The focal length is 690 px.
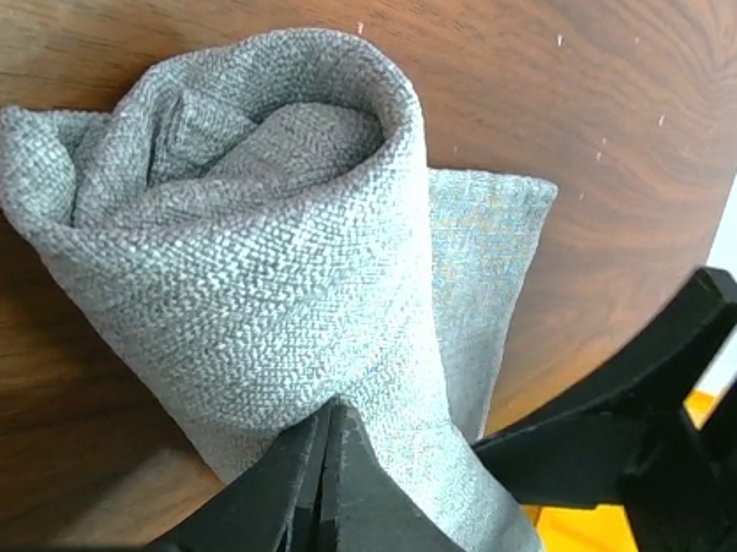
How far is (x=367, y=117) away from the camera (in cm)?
11.5

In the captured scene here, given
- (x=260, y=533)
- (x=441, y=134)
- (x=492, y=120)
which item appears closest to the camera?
(x=260, y=533)

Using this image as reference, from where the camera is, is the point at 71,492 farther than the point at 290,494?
Yes

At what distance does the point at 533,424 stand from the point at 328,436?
12.8 cm

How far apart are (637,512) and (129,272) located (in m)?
0.217

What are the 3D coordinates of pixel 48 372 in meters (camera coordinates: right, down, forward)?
(-0.052, 0.016, 0.111)

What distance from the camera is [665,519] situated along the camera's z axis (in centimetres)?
22.7

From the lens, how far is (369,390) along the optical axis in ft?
0.456

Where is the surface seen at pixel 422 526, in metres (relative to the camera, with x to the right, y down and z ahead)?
(0.006, 0.030, 0.082)

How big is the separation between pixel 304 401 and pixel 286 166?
0.136ft

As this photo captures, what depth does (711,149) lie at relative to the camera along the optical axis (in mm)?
518

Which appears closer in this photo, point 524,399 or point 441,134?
point 441,134

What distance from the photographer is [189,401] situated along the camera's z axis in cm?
11.4

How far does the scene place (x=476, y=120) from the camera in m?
0.204

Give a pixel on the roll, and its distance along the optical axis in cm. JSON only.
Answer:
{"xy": [268, 228], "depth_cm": 9.8}

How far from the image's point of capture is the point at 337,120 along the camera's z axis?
0.114 m

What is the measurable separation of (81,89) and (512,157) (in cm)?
15.8

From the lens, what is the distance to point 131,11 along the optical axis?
0.105m
